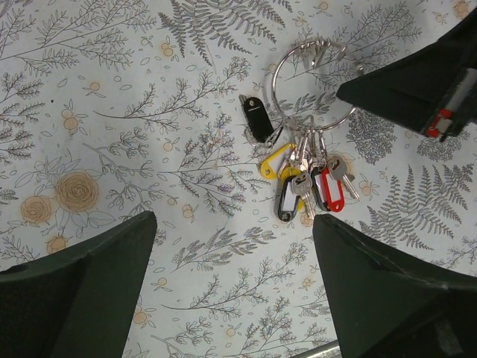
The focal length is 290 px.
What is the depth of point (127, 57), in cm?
28.0
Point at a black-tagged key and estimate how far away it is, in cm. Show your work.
Pixel: (254, 108)
Edges: (250, 97), (265, 140)
Apparent size = sqrt((265 - 250)^2 + (140 - 97)^2) = 46 px
True size: about 4.7 cm
Depth = focal length * true size / apparent size = 290 * 4.7 / 46 = 29.6 cm
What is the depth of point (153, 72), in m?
0.284
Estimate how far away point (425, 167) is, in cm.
32.6
